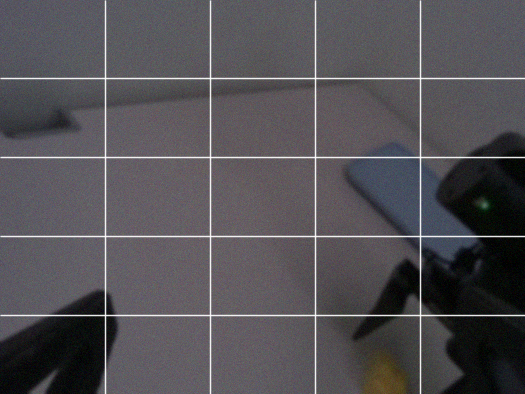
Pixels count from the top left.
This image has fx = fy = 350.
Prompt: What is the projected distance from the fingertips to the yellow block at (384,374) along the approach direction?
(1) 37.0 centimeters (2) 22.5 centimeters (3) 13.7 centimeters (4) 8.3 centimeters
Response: (3)

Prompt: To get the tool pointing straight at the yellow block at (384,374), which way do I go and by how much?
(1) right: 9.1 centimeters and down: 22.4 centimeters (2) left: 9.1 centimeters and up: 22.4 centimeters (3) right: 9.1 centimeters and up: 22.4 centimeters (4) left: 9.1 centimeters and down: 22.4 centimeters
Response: (1)

